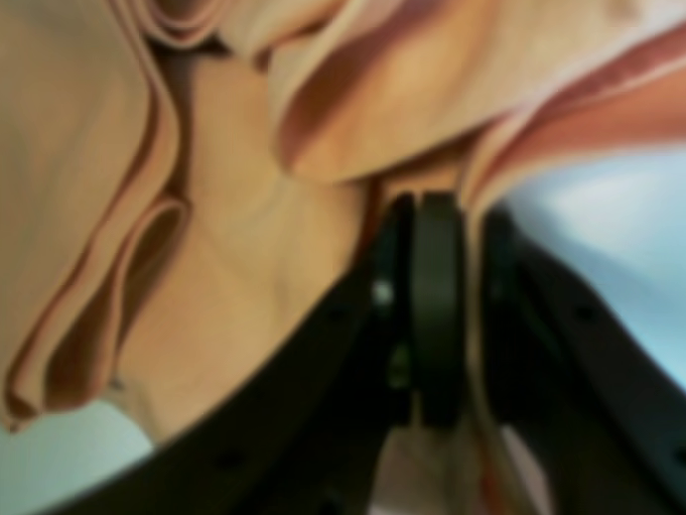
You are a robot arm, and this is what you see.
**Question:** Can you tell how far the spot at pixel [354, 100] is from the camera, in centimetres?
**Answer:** The camera is 13.2 cm from the spot at pixel [354, 100].

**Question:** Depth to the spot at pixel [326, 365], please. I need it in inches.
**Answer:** Close to 3.0 in.

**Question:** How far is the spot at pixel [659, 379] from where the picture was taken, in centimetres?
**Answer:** It's roughly 6.4 cm from the lens.

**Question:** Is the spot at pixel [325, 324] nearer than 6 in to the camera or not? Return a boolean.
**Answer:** true

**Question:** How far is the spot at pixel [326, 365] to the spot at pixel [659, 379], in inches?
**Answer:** 1.7 in or so.

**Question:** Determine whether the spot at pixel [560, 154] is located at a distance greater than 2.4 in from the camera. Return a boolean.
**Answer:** true

